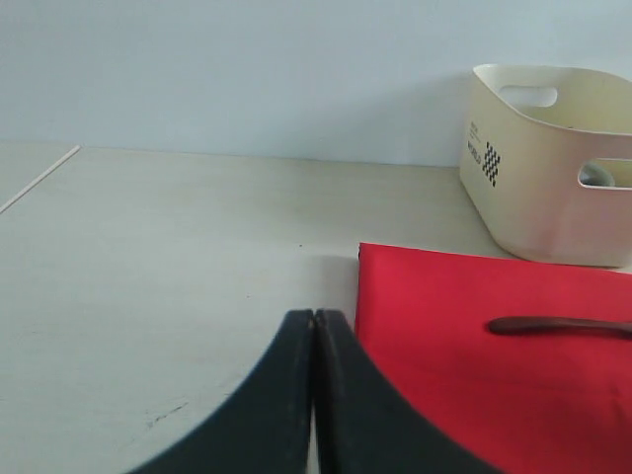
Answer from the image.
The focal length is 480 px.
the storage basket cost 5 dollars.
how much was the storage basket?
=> it cost 5 dollars.
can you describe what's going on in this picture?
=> a dark gripper reaches in over a pale tabletop with a plain wall behind it. on the right there's a flat red cloth or mat with a dark, slender object lying on it. behind that sits a cream bin with cut-out handles.
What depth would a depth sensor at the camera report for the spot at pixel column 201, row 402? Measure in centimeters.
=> In this image, the depth of the spot at pixel column 201, row 402 is roughly 33.6 cm.
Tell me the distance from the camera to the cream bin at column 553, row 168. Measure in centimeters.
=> The cream bin at column 553, row 168 is at a depth of 43.0 cm.
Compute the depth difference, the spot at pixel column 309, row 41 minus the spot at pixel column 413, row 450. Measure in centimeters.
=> Along the optical axis, the spot at pixel column 309, row 41 is offset behind the spot at pixel column 413, row 450 by 55.2 cm.
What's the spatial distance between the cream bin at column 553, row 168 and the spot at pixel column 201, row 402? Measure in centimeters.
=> The cream bin at column 553, row 168 and the spot at pixel column 201, row 402 sit about 34.6 cm from each other.
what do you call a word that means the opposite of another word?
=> it's called an antonym.
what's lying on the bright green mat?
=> the mat is actually red, not green, and there's a dark, slender object on it.
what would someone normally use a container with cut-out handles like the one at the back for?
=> it's normally used for storing and carrying things around.
